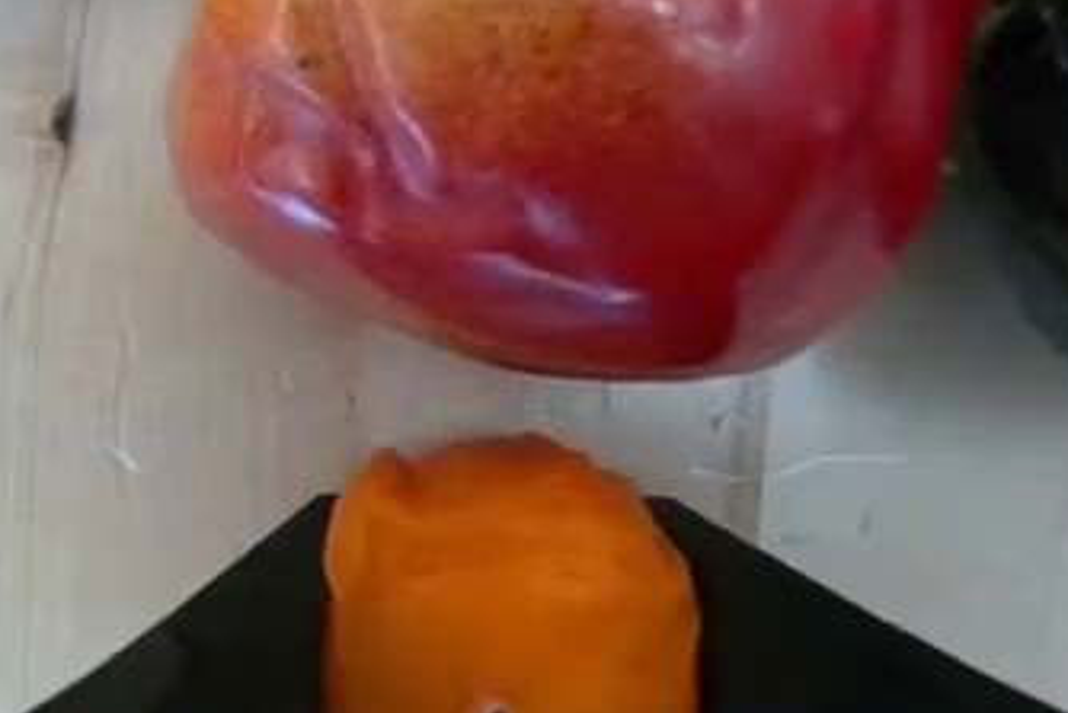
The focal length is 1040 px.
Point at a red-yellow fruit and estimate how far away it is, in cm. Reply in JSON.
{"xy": [605, 55], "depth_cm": 5.9}
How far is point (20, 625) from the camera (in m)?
0.113
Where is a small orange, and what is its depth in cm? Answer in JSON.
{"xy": [513, 679], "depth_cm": 7.9}
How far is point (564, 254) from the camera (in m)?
0.063
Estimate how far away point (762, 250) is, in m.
0.063
